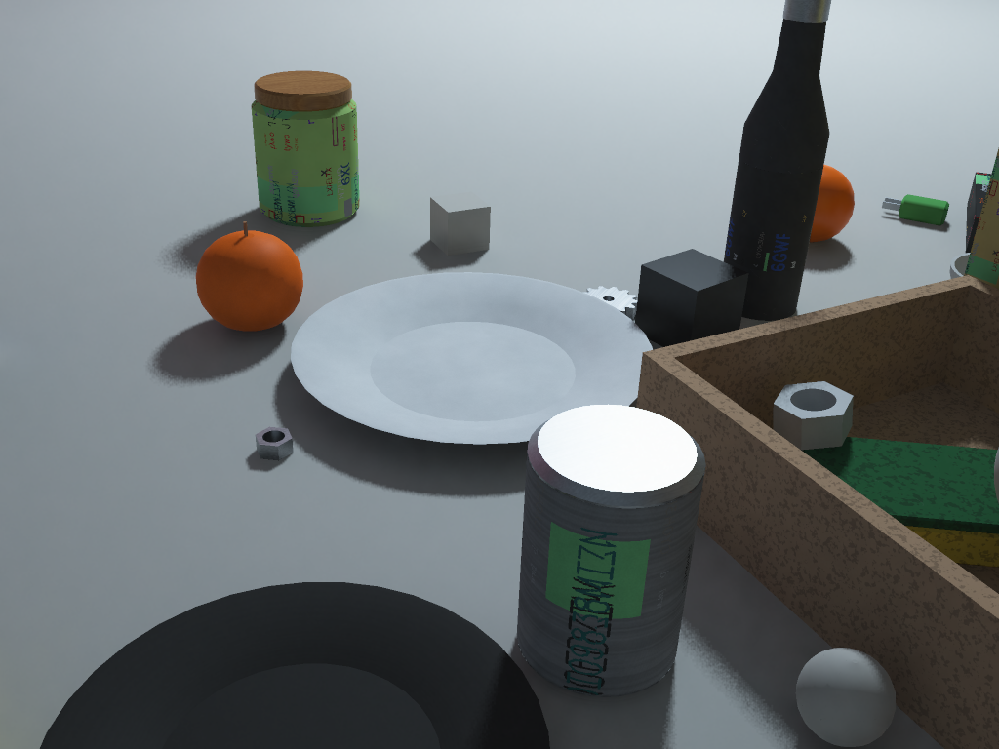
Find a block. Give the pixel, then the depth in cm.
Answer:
(689, 297), 72.4 cm

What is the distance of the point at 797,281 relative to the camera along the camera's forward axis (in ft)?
2.611

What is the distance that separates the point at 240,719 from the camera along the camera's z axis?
0.444 metres

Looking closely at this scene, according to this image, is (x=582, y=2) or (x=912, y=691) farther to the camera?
(x=582, y=2)

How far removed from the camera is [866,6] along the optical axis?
6.525 feet

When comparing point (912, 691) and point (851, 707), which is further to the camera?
point (912, 691)

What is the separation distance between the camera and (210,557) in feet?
1.771

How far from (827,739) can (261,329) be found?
467 millimetres

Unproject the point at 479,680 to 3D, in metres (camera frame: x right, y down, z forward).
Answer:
(-0.009, 0.131, 0.457)

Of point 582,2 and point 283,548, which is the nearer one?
point 283,548

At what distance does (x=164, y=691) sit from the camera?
0.448 m

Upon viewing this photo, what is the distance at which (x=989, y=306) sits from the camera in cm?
67.6

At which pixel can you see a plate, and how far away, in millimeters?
[467, 355], 729 millimeters

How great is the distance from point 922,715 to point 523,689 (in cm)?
17.1

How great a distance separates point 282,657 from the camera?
47.3 centimetres

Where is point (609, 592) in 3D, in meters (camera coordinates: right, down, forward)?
(0.045, 0.089, 0.432)

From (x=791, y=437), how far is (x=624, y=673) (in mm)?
199

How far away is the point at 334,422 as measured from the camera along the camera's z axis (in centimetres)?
65.5

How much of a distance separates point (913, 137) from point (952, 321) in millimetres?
625
